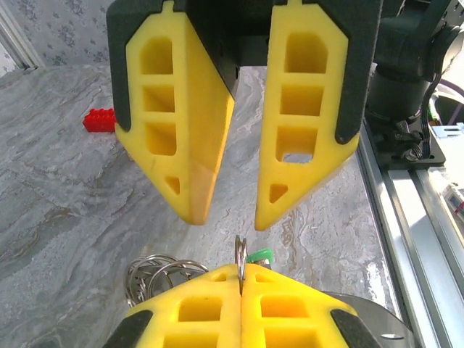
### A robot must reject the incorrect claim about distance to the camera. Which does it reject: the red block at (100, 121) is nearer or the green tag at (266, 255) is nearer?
the red block is nearer

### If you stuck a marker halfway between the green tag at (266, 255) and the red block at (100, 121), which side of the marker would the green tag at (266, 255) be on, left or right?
right

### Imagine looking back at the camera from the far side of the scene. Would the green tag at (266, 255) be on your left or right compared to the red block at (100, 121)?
left

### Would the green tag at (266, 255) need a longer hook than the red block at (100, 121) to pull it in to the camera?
no

